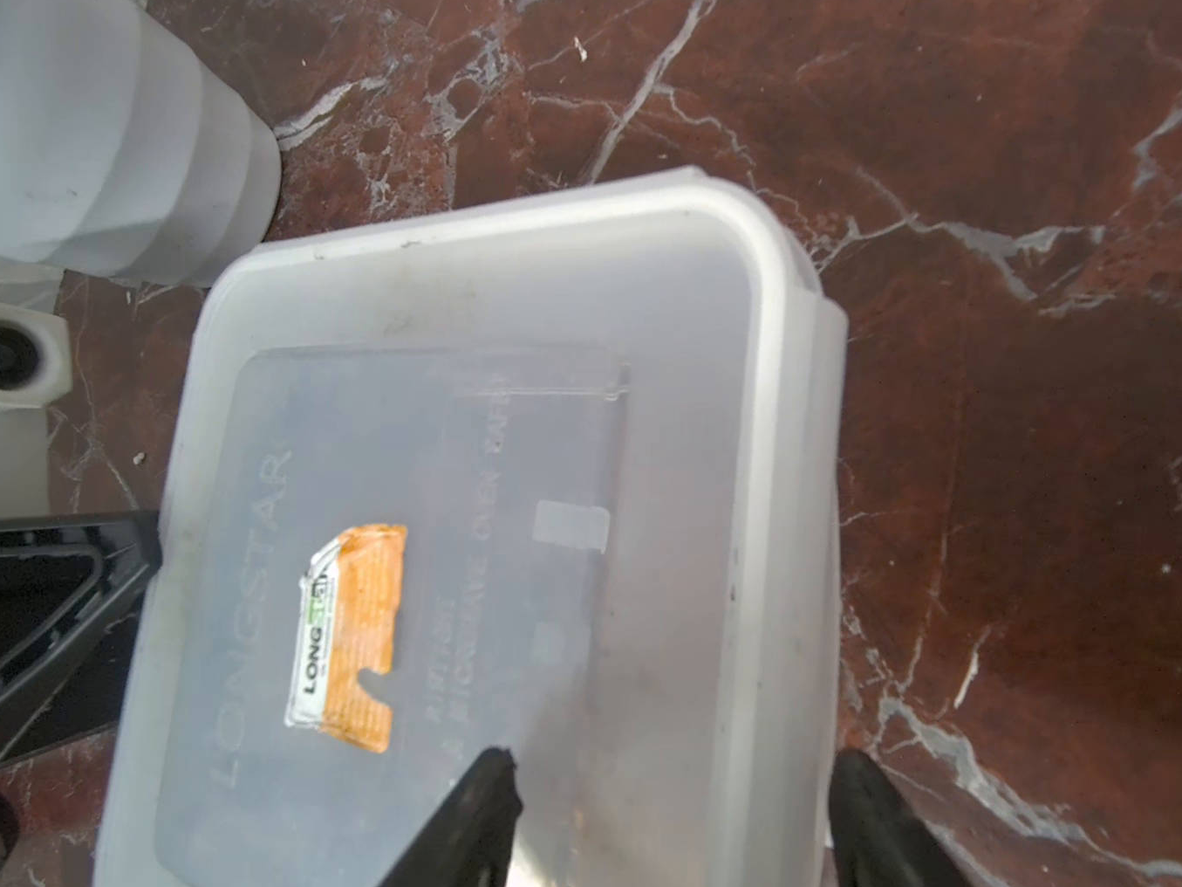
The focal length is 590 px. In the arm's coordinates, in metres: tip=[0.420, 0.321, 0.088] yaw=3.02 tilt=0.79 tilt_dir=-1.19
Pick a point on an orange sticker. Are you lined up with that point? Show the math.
Orange sticker: at (352, 579)
Spot straight below the gripper: (789, 692)
Gap right in the picture ~ -0.080 m
Gap up in the picture ~ 0.029 m
Picture right, in the arm's axes = (cos(yaw), sin(yaw)) = (cos(3.02), sin(3.02)) = (-0.993, 0.121)
Picture up, in the arm's axes = (-sin(yaw), cos(yaw)) = (-0.121, -0.993)
Move = gap right * picture right + gap up * picture up = -0.080 * (-0.993, 0.121) + 0.029 * (-0.121, -0.993) = (0.076, -0.038) m
Target = tip + move = (0.420, 0.321) + (0.076, -0.038) = (0.496, 0.283) m
Length of the move = sqrt(0.076**2 + (-0.038)**2) = 0.085 m
Lined up (within 0.02 m)? 0.085 >= 0.02, so no
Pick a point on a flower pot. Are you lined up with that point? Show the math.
Flower pot: at (79, 154)
Spot straight below the gripper: (789, 692)
Gap right in the picture ~ -0.246 m
Gap up in the picture ~ 0.174 m
Picture right, in the arm's axes = (cos(yaw), sin(yaw)) = (cos(3.02), sin(3.02)) = (-0.993, 0.121)
Picture up, in the arm's axes = (-sin(yaw), cos(yaw)) = (-0.121, -0.993)
Move = gap right * picture right + gap up * picture up = -0.246 * (-0.993, 0.121) + 0.174 * (-0.121, -0.993) = (0.223, -0.203) m
Target = tip + move = (0.420, 0.321) + (0.223, -0.203) = (0.643, 0.118) m
Length of the move = sqrt(0.223**2 + (-0.203)**2) = 0.302 m
Lined up (within 0.02 m)? 0.302 >= 0.02, so no
